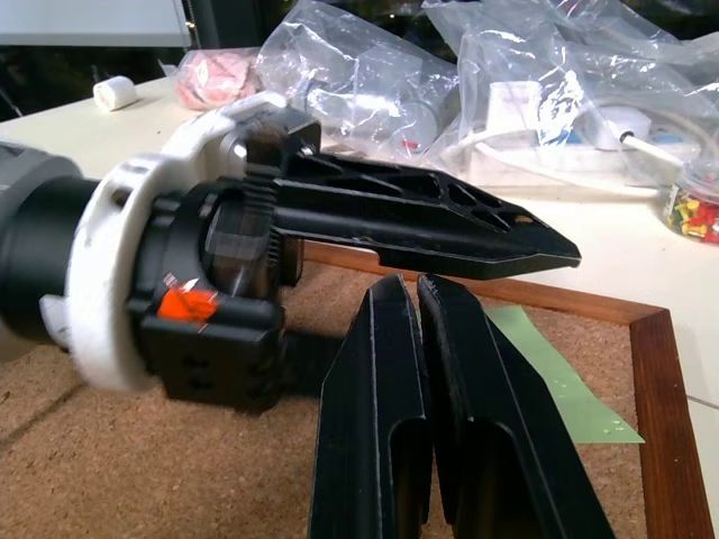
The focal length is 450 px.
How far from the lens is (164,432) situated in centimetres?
18.0

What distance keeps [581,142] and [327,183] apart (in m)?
0.318

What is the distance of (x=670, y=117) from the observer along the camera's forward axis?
0.340 metres

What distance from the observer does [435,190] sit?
4.79 inches

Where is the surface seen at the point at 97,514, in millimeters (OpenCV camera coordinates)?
(-90, 86, 153)

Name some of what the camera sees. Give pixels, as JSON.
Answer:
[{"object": "green note", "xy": [551, 383]}]

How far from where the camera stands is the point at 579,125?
0.357 meters

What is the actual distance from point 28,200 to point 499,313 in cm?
20.4

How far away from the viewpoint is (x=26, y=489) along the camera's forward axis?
0.532ft

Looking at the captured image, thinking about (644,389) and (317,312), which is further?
(317,312)

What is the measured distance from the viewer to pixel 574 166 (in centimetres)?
36.1

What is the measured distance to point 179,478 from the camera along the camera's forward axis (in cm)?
16.3

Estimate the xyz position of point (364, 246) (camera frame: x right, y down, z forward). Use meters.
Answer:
(0.003, -0.006, 0.114)

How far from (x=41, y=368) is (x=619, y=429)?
259mm

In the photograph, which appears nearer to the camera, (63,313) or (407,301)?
(407,301)

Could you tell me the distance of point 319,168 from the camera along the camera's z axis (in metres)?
0.126

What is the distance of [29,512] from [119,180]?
0.436ft

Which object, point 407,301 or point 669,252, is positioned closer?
point 407,301
